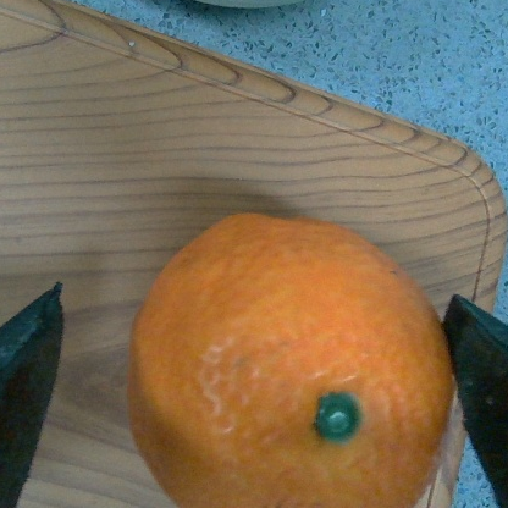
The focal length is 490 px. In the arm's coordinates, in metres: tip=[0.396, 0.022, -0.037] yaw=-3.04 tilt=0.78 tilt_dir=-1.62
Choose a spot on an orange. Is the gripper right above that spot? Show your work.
Orange: at (288, 362)
Where the gripper would land: (251, 310)
Offset right in the image ≈ 0.001 m
Offset up in the image ≈ -0.010 m
Image right, in the arm's axes = (cos(yaw), sin(yaw)) = (cos(-3.04), sin(-3.04)) = (-0.995, -0.101)
Image up, in the arm's axes = (-sin(yaw), cos(yaw)) = (0.101, -0.995)
Move = offset right · image right + offset up · image up = 0.001 · (-0.995, -0.101) + (-0.010) · (0.101, -0.995) = (-0.002, 0.010) m
Goal = tip + move = (0.396, 0.022) + (-0.002, 0.010) = (0.394, 0.032) m
Length of the move = √((-0.002)² + 0.010²) = 0.010 m
Lined up (within 0.02 m)? 0.010 < 0.02, so yes
